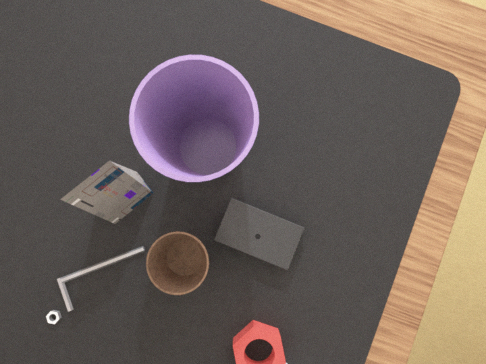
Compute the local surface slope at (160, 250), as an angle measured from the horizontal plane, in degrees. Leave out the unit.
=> 79
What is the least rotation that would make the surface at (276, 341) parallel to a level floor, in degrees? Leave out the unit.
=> 0
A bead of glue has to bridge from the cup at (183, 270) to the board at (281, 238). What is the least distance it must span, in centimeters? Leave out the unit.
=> 1.0
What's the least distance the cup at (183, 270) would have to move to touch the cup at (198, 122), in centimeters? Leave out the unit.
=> 4.1
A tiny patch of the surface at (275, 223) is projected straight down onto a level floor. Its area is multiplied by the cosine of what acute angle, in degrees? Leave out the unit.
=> 0
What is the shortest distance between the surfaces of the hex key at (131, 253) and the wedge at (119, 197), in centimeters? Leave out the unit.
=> 2.6
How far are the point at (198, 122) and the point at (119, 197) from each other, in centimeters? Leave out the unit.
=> 9.2
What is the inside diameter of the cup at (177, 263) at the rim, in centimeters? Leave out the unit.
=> 4.4
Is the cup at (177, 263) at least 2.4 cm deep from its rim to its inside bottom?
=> Yes
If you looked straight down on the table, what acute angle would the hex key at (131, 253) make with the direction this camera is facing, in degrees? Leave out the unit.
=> 64
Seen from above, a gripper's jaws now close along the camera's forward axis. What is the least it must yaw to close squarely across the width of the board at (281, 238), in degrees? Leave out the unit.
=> 22
